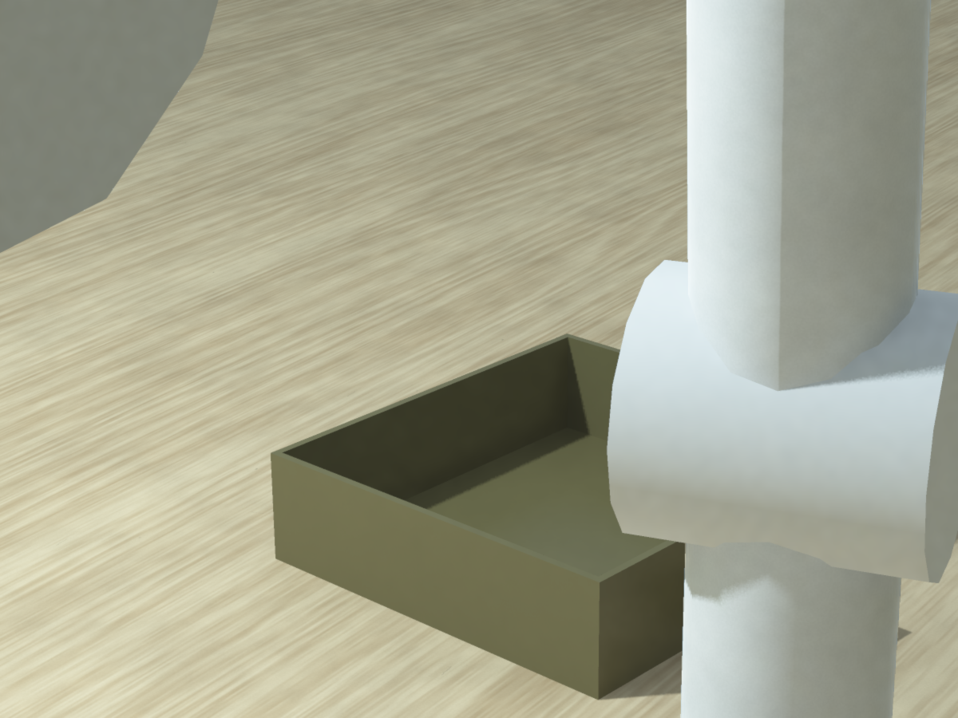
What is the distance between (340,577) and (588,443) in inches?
8.36

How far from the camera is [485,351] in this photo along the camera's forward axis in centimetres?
138.3

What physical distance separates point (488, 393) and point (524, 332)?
0.219 m

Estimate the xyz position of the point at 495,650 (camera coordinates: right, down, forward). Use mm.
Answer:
(8, 135, 1016)

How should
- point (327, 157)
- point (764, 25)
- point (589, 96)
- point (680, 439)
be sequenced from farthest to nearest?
point (589, 96)
point (327, 157)
point (680, 439)
point (764, 25)

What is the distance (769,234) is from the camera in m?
0.711

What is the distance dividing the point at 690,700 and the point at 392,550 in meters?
0.270

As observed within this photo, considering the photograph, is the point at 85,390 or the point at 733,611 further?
the point at 85,390

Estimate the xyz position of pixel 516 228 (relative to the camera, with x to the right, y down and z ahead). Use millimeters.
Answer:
(28, -96, 1619)

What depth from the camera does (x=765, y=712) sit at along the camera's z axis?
782 millimetres

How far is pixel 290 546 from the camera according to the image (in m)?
1.101

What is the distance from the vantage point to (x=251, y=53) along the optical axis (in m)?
2.147

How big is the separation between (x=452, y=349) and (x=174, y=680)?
436mm

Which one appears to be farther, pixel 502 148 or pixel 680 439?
pixel 502 148

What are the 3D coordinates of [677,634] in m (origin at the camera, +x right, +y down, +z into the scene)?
(0.091, 0.127, 1.012)

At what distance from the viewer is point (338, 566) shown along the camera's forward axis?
1.078 meters

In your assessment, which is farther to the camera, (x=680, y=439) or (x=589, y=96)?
(x=589, y=96)

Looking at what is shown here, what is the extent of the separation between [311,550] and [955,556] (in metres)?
0.323

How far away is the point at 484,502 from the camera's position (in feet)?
3.823

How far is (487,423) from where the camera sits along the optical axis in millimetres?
1205

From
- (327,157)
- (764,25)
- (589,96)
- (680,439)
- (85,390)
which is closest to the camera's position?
(764,25)

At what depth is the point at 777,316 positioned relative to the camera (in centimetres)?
72.2

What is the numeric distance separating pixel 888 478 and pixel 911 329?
0.051m
